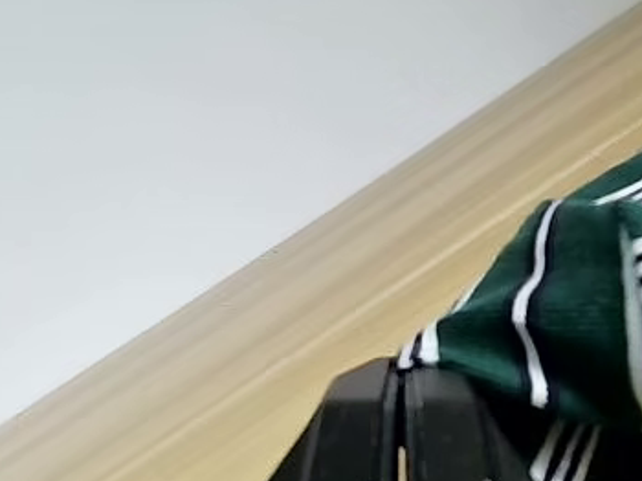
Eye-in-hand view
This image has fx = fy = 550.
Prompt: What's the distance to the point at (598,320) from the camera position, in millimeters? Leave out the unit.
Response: 77

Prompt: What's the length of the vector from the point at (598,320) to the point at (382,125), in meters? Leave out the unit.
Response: 0.579

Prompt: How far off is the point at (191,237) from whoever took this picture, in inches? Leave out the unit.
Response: 24.2

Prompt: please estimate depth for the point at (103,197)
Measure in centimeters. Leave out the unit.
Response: 58.4

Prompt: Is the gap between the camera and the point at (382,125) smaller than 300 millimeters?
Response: No.

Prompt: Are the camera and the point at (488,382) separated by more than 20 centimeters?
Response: No.

